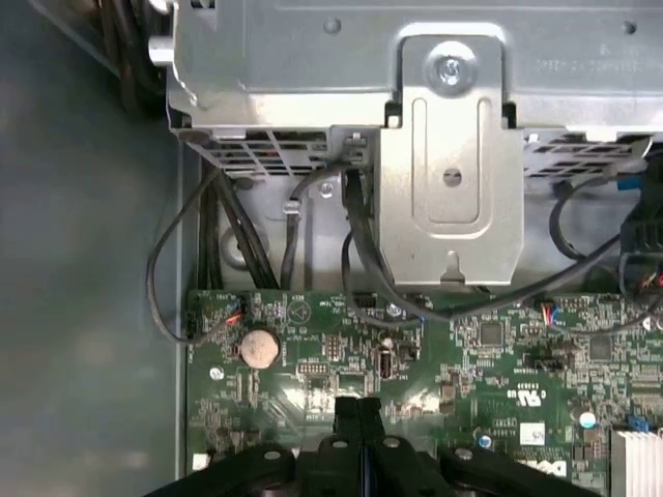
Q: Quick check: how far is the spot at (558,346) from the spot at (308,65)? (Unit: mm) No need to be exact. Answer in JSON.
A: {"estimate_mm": 188}
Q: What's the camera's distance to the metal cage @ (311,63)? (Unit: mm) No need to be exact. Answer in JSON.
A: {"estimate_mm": 139}
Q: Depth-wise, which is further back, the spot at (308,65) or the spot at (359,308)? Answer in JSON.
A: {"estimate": "spot at (359,308)"}
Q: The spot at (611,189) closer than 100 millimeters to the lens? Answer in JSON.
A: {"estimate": false}
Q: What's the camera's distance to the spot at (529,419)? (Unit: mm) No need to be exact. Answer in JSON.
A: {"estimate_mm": 217}
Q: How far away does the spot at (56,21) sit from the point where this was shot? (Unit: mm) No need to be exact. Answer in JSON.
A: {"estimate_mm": 116}
